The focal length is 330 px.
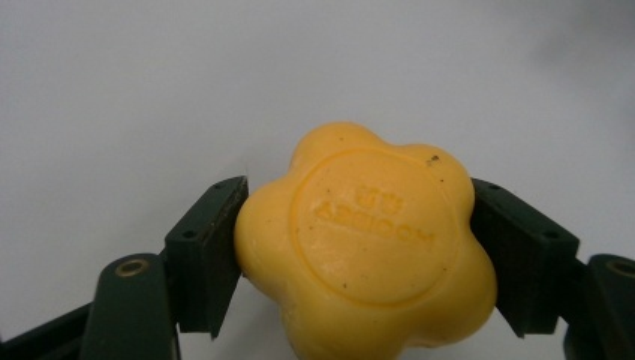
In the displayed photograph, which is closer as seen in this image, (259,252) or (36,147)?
(259,252)

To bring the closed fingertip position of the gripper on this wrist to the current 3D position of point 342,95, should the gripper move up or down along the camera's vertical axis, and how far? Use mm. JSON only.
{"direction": "up", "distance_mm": 49}

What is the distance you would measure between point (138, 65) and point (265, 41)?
0.07 m

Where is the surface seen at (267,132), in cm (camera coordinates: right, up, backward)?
(-2.3, 2.2, -15.1)

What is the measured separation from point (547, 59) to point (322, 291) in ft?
0.61

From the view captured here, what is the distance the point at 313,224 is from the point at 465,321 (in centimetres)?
3.8

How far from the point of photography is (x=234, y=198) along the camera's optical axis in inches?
3.36

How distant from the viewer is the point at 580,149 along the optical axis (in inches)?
5.99

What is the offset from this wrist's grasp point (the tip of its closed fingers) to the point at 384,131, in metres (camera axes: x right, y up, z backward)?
(0.022, 0.030, -0.039)

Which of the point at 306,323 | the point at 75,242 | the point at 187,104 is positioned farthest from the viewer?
the point at 187,104

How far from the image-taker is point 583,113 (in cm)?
16.0

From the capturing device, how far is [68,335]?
0.197 ft

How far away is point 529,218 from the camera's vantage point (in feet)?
0.24

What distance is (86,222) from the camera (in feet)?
0.43

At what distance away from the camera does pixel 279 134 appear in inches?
5.93

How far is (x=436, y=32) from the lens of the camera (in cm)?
17.8

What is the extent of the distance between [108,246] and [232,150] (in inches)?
2.47

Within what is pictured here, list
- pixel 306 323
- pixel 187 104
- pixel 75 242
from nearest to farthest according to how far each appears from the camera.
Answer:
pixel 306 323, pixel 75 242, pixel 187 104

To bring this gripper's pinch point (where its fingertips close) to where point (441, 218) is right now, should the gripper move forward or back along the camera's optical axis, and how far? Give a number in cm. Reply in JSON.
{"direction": "back", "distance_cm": 4.3}

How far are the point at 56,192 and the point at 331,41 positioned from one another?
147 millimetres

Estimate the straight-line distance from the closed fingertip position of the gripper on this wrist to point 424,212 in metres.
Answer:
0.05

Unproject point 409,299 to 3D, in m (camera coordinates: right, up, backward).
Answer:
(0.019, -0.024, -0.065)

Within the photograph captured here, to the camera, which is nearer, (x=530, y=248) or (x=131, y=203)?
(x=530, y=248)

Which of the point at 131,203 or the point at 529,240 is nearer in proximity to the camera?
the point at 529,240

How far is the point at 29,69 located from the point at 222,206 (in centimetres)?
15.8

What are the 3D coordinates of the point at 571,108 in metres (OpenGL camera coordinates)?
(0.127, 0.036, -0.161)

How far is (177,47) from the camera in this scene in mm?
169
